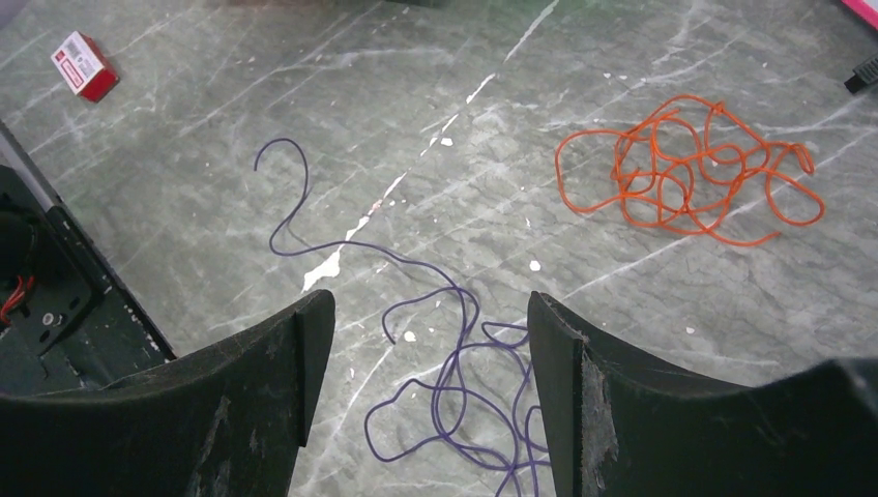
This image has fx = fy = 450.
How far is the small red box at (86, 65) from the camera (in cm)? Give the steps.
True size: about 4.2 cm
Opposite edges: (66, 81), (102, 54)
Size in the image = sqrt((102 - 66)^2 + (81 - 54)^2) = 45 px
Depth = focal length * true size / size in the image = 450 * 4.2 / 45 = 42.0 cm
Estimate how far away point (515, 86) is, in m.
0.329
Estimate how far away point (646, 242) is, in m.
0.280
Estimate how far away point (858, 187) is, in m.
0.260
